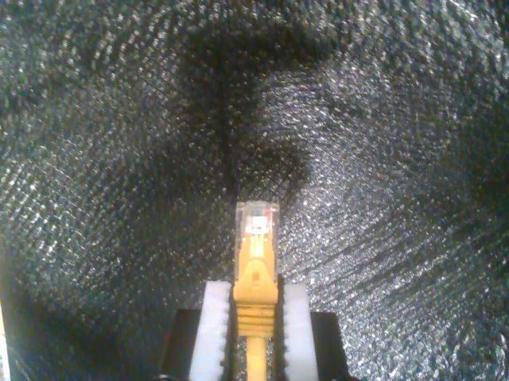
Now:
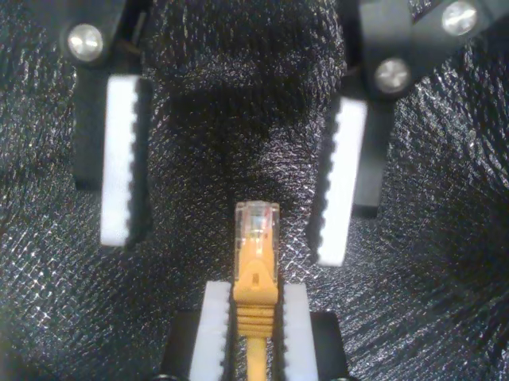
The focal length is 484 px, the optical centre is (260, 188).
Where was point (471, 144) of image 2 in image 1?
[497, 56]
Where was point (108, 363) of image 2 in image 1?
[117, 295]
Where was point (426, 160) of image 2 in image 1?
[449, 75]
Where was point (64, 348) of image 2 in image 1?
[72, 282]
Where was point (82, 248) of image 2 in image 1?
[84, 180]
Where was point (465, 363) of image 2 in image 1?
[486, 290]
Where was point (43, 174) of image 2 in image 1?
[36, 101]
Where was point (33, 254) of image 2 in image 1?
[33, 187]
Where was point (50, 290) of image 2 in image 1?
[54, 224]
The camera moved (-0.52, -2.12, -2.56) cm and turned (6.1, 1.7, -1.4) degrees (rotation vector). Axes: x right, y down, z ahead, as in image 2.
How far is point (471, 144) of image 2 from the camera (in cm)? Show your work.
In image 1: (497, 56)
Lens distortion: small
Without the rotation = (497, 56) rotated by (-6.1, -1.7, 1.4) degrees = (477, 117)
Parallax in y = 117 - 144 = -27 px
Pixels from centre = 117 - 188 = -71 px
Depth = (focal length * move down - pixels from centre * move ahead) / parallax = (484 * (-2.12) - (-71) * (-2.56)) / (-27) = (-1026.08 - 181.76) / (-27) = -1207.84 / (-27) = 44.7 cm
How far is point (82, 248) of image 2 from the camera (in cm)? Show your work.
In image 1: (84, 180)
Lens distortion: small
Without the rotation = (84, 180) rotated by (-6.1, -1.7, 1.4) degrees = (67, 227)
Parallax in y = 227 - 248 = -21 px
Pixels from centre = 227 - 188 = 39 px
Depth = (focal length * move down - pixels from centre * move ahead) / parallax = (484 * (-2.12) - 39 * (-2.56)) / (-21) = (-1026.08 - (-99.84)) / (-21) = -926.24 / (-21) = 44.1 cm
